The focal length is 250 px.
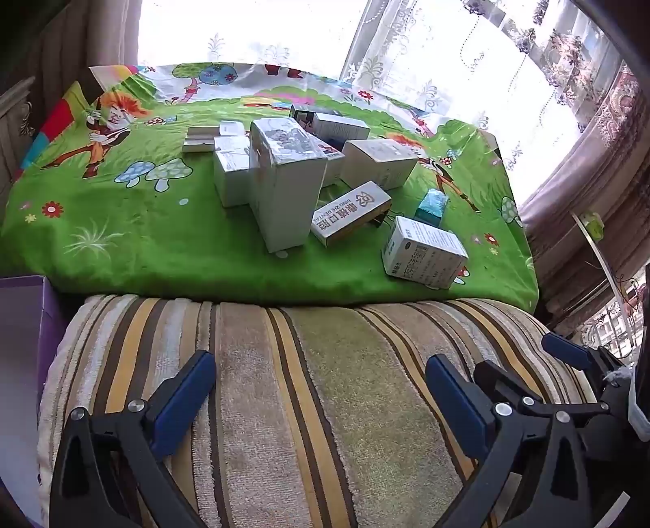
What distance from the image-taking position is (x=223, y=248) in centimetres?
18.9

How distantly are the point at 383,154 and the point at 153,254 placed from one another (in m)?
0.256

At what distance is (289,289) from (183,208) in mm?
130

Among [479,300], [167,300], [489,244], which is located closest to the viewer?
[167,300]

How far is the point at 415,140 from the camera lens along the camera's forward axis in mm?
498

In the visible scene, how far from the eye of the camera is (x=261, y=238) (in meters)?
0.206

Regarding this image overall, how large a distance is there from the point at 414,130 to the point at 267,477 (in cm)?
70.2

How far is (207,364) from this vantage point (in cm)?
9.2

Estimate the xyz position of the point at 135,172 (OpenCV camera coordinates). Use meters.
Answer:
(-0.218, -0.129, 0.215)

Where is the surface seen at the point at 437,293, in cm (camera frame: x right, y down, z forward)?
(10.8, 1.2, 21.3)

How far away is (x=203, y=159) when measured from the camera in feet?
0.816

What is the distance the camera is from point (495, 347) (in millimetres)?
143

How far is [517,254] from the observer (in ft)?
1.053

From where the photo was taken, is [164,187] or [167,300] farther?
[164,187]

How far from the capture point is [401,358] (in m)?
0.132

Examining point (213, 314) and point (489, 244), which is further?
point (489, 244)

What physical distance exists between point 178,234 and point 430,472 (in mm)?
232

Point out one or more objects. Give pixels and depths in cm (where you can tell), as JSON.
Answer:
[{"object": "purple open box", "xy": [24, 308]}, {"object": "tall white box", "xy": [284, 183], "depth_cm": 14.1}, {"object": "striped towel", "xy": [309, 386], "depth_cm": 10.4}, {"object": "printed white box", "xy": [425, 252], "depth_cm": 19.2}, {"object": "green cartoon cloth", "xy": [122, 228], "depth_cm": 17.1}, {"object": "teal box", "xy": [431, 206], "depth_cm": 26.6}]
